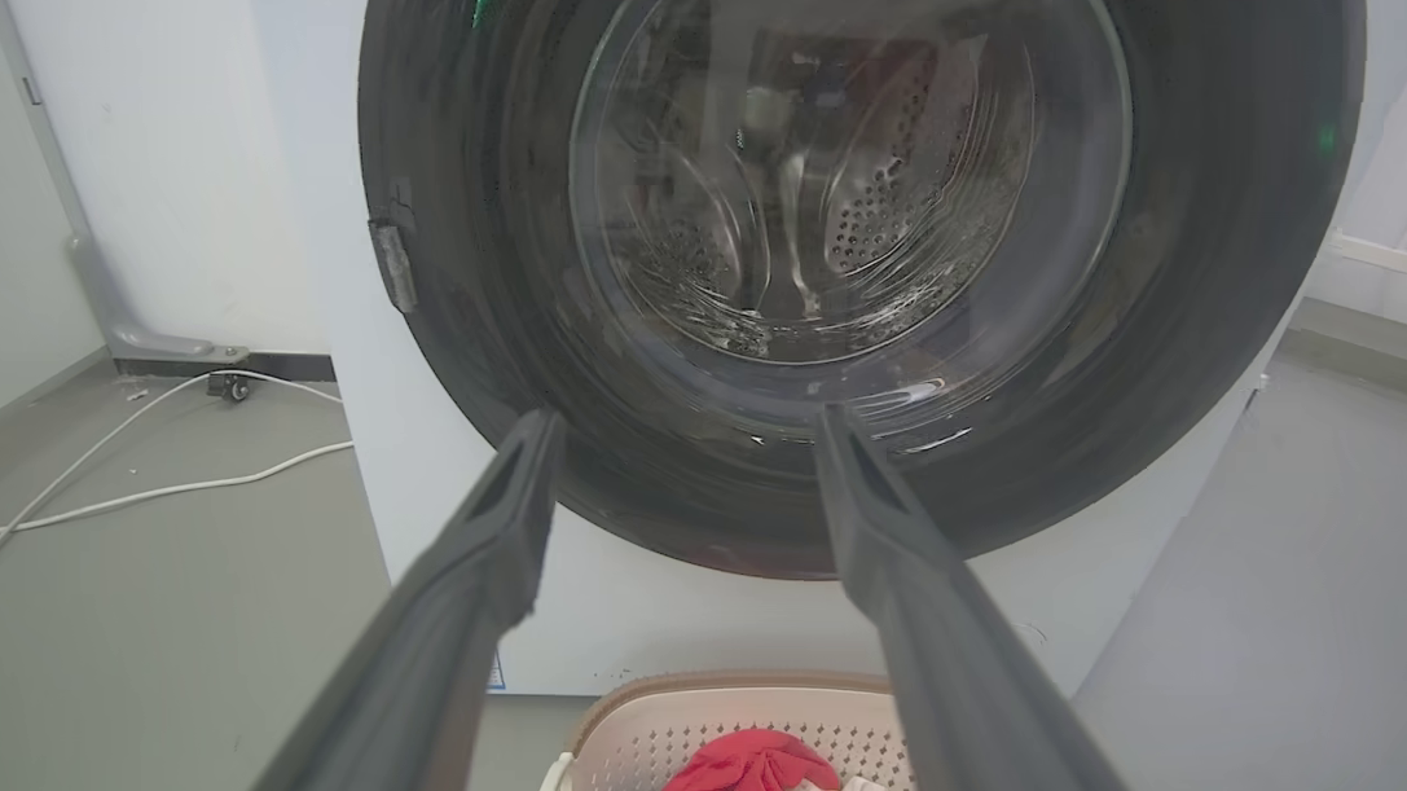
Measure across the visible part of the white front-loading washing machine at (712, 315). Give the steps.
True span ~ 54.1 cm
Endpoints: (324, 315), (1285, 315)
Apparent span = 1285 - 324 = 961 px
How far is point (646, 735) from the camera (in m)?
0.47
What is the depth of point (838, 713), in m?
0.48
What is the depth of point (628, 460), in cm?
39.8
